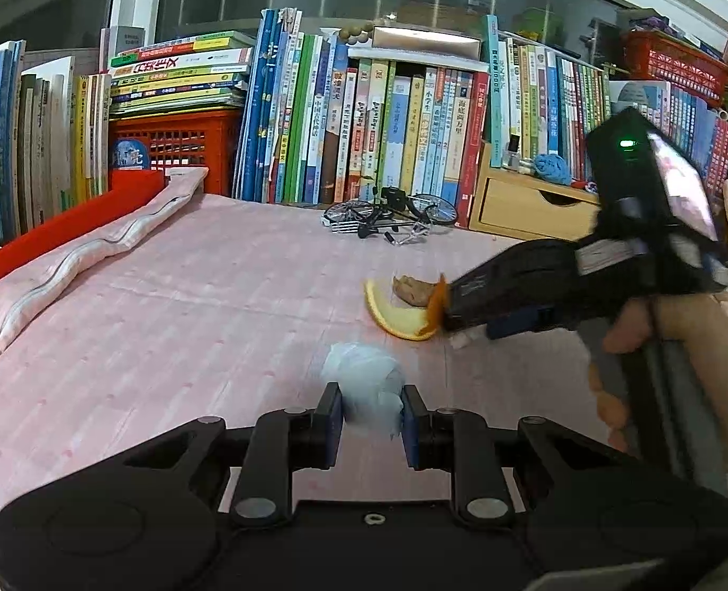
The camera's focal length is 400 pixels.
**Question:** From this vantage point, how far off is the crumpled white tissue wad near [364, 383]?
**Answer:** 0.140 m

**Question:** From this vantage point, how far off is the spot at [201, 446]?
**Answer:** 0.078 m

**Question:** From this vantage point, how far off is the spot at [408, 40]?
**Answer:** 0.495 m

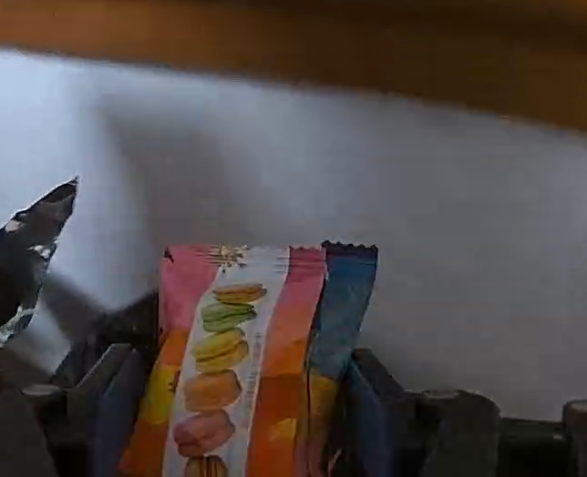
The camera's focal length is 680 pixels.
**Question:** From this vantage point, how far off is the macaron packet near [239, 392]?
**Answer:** 0.116 m

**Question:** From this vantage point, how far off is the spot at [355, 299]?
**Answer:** 0.127 m

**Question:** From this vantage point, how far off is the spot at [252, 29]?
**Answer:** 0.227 m

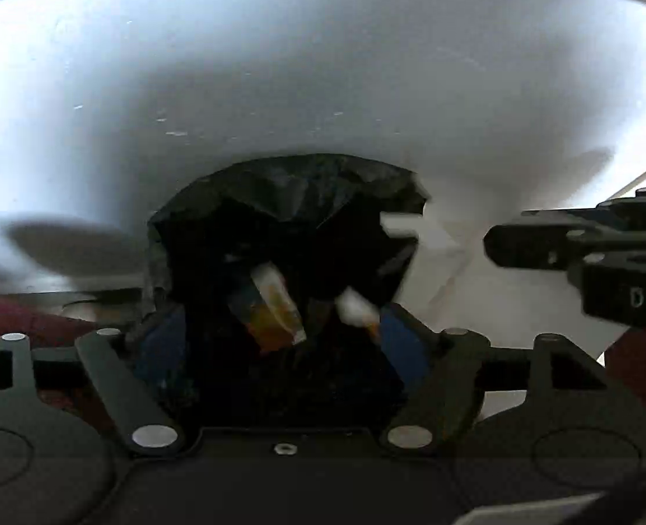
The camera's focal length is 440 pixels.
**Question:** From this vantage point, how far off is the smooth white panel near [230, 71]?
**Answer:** 0.217 m

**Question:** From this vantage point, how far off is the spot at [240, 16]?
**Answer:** 0.181 m

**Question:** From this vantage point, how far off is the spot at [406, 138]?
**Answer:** 0.313 m

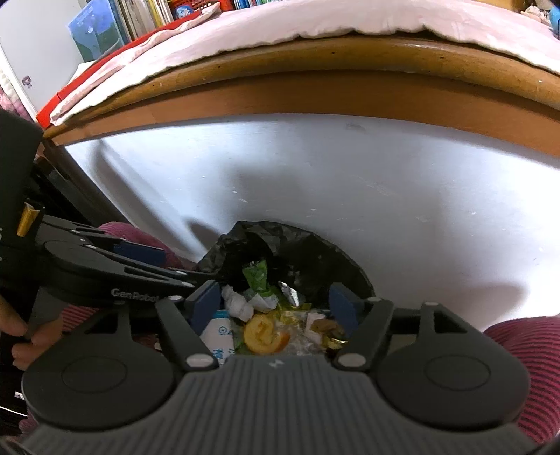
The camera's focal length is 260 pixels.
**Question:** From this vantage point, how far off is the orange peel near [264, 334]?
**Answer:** 0.347 m

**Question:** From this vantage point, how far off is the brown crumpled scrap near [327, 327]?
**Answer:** 0.337 m

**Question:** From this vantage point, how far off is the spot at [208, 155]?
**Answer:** 0.341 m

